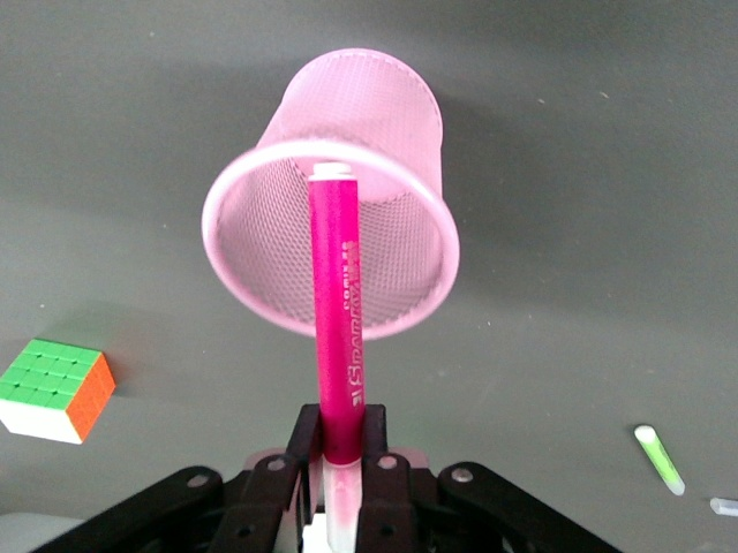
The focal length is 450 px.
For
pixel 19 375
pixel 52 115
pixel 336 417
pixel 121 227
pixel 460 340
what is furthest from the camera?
pixel 19 375

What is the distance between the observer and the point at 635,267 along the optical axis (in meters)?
0.270

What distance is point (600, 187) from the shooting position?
235 millimetres

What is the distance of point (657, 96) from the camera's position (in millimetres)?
201

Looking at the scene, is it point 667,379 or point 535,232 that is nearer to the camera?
point 535,232

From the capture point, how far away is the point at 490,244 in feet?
0.883

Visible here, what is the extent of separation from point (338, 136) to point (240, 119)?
11.8cm

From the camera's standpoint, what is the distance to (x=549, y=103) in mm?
208

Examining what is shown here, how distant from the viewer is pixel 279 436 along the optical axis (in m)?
0.473

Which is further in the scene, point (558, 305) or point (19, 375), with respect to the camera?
point (19, 375)

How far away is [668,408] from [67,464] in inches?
28.06

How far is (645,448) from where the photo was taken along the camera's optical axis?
1.308 ft

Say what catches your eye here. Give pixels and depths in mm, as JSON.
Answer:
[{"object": "pale pink cup", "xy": [392, 254], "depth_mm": 211}, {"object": "pink marker", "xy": [337, 300], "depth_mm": 135}]

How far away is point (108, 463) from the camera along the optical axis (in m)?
0.579

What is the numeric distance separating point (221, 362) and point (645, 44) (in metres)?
0.360

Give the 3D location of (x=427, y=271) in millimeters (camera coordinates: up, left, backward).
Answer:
(4, -22, -179)

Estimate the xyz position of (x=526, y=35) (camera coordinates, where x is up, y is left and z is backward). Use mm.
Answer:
(105, -66, -189)

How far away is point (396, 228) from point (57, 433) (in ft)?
1.172
